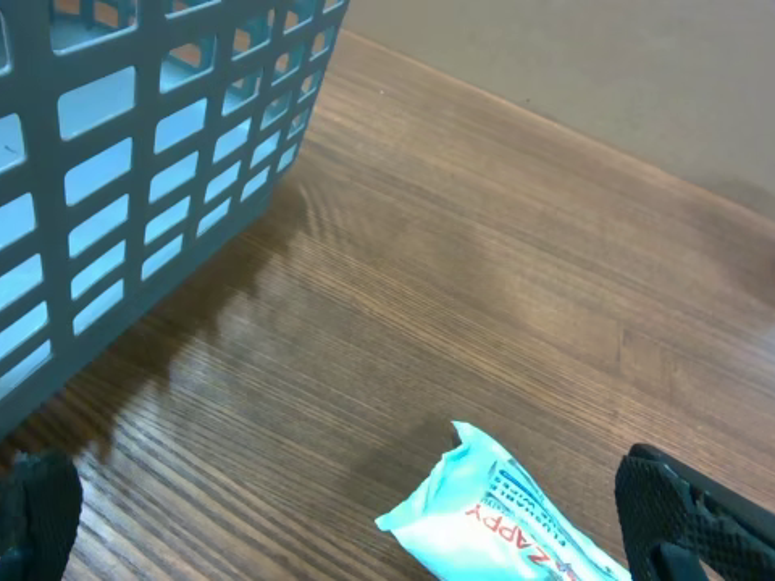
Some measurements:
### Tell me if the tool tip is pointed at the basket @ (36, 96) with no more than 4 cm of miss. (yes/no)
no

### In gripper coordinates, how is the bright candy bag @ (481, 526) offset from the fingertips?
4.9 cm to the right, then 9.0 cm down, then 6.4 cm forward

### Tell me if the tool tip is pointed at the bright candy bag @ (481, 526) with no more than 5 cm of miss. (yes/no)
no

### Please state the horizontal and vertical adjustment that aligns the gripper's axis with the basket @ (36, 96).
7.0 cm to the left, then 6.0 cm up

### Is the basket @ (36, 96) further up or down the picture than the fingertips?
up

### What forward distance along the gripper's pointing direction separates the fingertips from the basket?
5.3 cm

